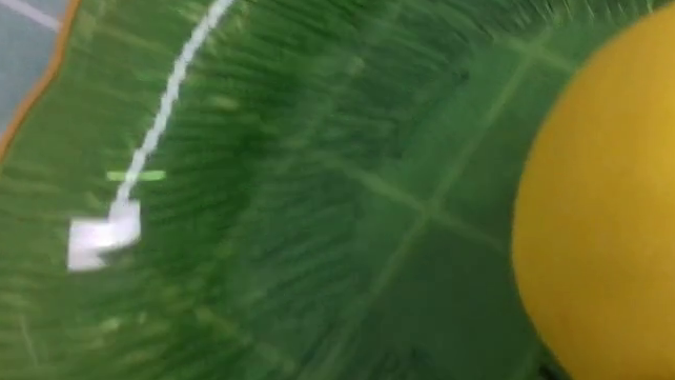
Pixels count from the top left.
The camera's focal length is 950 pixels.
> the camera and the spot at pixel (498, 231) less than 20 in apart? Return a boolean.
true
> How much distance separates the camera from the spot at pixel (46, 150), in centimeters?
~22.6 cm
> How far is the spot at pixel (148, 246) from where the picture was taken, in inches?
~9.1 in
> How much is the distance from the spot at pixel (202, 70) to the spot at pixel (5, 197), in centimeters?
~5.3 cm
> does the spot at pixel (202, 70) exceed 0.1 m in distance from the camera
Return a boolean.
true
